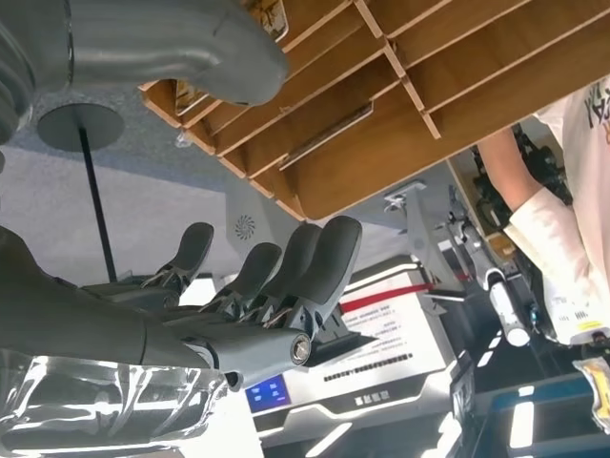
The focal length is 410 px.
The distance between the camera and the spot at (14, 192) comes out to 1.52m.
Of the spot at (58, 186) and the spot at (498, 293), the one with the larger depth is the spot at (498, 293).
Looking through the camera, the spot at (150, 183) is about 1.86m away.
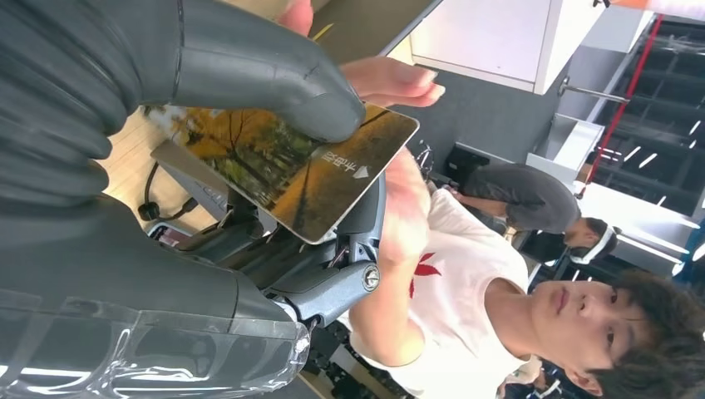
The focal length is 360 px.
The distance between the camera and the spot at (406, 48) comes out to 0.62m.
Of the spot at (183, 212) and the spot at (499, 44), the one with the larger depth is the spot at (499, 44).
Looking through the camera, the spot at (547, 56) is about 0.50m away.
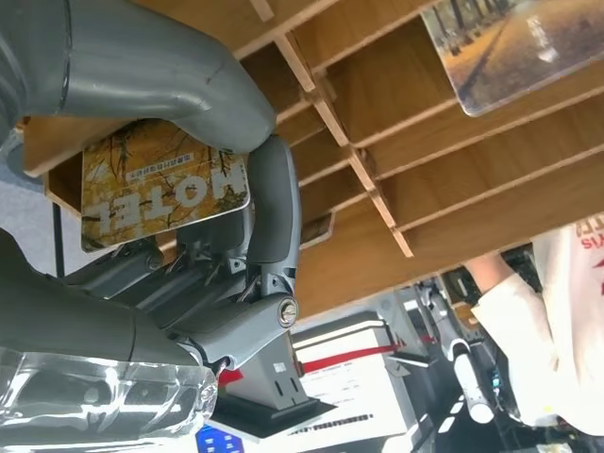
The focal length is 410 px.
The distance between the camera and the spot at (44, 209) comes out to 1.49m.
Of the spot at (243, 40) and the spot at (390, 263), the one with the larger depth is the spot at (390, 263).
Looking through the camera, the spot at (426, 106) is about 0.15m away.
